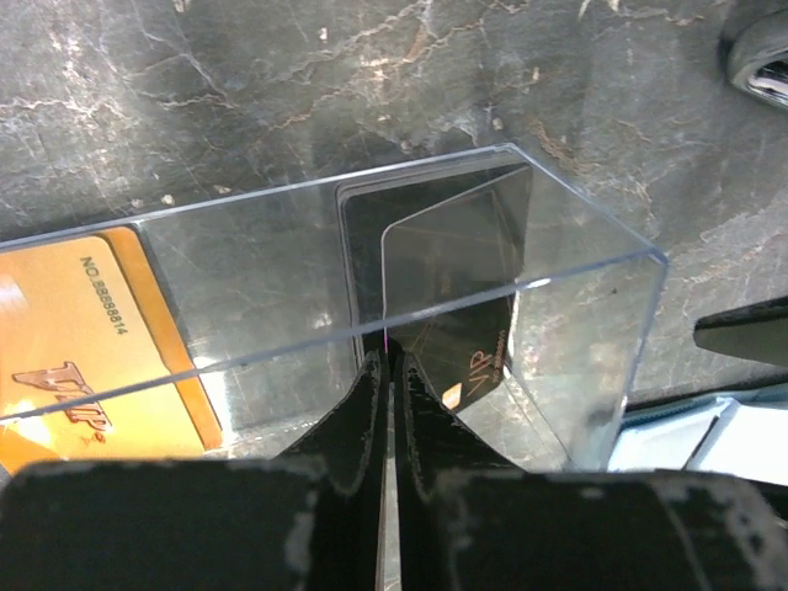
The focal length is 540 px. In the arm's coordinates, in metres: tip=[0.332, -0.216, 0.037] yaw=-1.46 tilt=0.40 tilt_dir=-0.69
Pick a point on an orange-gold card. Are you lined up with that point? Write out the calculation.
Orange-gold card: at (33, 326)
Where the gripper would land: (374, 323)
Offset right in the image: about -0.090 m
Offset up in the image: about 0.017 m
Image right, in the arm's axes = (cos(yaw), sin(yaw)) = (cos(-1.46), sin(-1.46)) = (0.111, -0.994)
Image up, in the arm's axes = (-sin(yaw), cos(yaw)) = (0.994, 0.111)
Move = offset right * image right + offset up * image up = -0.090 * (0.111, -0.994) + 0.017 * (0.994, 0.111) = (0.007, 0.091) m
Goal = tip + move = (0.332, -0.216) + (0.007, 0.091) = (0.339, -0.125) m
Length of the move = sqrt(0.007^2 + 0.091^2) = 0.091 m
Lined up (within 0.02 m)? 0.091 >= 0.02, so no
